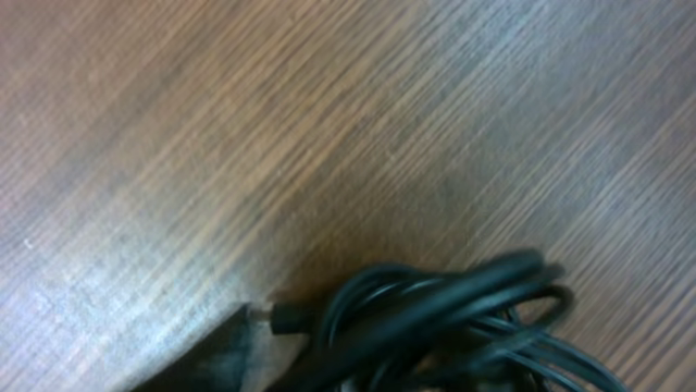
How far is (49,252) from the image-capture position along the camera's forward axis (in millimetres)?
110

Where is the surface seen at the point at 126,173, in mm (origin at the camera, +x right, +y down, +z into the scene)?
(-70, -7, 111)

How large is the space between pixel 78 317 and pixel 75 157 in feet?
0.167

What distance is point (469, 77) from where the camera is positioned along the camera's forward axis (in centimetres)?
12.2

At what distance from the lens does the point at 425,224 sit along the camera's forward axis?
4.79 inches

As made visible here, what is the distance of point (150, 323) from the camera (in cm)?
11.3

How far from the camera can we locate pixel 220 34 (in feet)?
0.369

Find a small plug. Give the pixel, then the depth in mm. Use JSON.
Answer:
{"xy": [285, 319], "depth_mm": 114}

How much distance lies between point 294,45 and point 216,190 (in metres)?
0.053

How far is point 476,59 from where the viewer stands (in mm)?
122

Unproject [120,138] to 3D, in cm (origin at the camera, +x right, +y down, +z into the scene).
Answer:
(-7.2, -1.8, 11.0)

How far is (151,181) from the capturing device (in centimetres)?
11.2

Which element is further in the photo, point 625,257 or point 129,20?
point 625,257

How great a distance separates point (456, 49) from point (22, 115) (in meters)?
0.140

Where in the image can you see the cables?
[435, 317]

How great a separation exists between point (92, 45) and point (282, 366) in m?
0.119

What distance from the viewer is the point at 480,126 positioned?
0.402 ft
